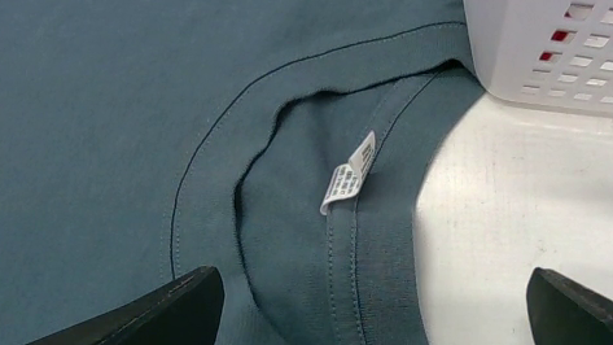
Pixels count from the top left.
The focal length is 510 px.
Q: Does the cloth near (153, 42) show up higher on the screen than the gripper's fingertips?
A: Yes.
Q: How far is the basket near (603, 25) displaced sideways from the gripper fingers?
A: Maybe 6.6 centimetres right.
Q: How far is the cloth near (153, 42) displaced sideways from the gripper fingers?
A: Maybe 10.3 centimetres left.
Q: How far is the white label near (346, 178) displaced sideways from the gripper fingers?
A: Maybe 1.0 centimetres left.
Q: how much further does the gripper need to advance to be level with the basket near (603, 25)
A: About 5.4 centimetres, forward only.
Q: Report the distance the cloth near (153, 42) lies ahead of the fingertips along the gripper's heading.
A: 13.1 centimetres or so.
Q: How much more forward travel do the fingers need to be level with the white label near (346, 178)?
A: Something like 5.3 centimetres.
